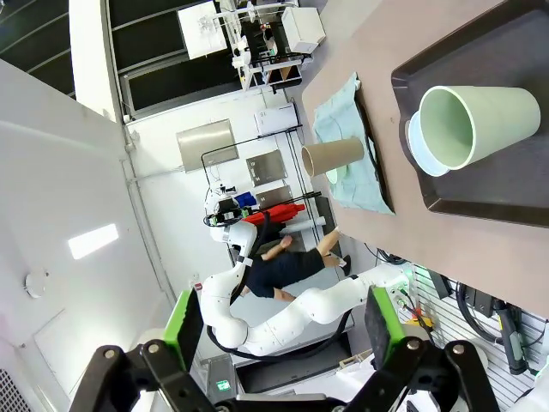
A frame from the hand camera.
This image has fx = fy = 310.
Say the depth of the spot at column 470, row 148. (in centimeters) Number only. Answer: 31.2
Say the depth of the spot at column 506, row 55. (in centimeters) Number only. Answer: 28.9
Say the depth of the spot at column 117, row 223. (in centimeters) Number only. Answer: 326.7
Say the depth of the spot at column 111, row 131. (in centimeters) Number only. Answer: 370.2
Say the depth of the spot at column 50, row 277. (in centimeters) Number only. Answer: 182.7
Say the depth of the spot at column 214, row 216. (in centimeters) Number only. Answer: 106.6
